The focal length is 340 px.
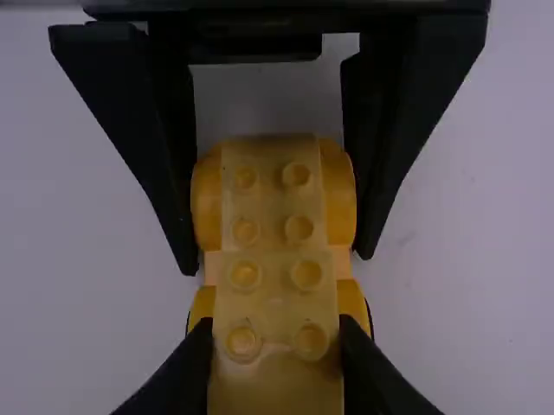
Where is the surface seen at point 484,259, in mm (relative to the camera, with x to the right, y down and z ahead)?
(86, 20, 141)

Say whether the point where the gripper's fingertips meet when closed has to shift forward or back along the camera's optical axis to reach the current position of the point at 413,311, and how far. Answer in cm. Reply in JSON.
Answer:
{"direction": "forward", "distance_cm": 4.1}

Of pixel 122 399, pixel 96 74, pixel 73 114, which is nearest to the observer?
pixel 96 74

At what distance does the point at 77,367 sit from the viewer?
130 millimetres

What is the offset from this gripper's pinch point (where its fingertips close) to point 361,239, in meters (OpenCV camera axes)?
(0.030, -0.025, 0.029)

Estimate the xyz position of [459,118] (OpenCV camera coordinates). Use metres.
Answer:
(0.084, -0.044, 0.157)

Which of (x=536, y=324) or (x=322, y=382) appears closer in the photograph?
(x=322, y=382)

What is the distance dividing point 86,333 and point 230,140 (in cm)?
9.6

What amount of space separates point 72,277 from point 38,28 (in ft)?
0.421

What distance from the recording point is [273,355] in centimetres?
8.3

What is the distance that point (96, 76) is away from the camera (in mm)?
77

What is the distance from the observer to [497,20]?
6.75 inches

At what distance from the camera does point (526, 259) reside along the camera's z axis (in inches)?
5.54

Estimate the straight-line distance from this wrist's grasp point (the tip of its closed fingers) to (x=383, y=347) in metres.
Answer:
0.058

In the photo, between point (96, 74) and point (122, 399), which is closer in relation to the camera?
point (96, 74)

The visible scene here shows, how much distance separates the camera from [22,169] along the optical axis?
0.491ft

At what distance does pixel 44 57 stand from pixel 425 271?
0.666ft

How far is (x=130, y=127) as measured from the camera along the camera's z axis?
87mm

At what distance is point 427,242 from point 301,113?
8.0 cm

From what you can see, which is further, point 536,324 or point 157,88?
point 536,324

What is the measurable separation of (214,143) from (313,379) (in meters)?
0.109

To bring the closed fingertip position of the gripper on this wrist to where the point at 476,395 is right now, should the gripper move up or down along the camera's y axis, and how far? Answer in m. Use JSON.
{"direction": "down", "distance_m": 0.035}

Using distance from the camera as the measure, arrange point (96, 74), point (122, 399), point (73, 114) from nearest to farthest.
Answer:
1. point (96, 74)
2. point (122, 399)
3. point (73, 114)

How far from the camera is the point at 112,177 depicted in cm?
14.9

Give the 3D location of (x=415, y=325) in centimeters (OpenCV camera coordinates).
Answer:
(5.4, 4.5, 13.4)

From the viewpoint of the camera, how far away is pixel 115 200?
147 millimetres

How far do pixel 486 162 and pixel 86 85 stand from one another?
15.6 centimetres
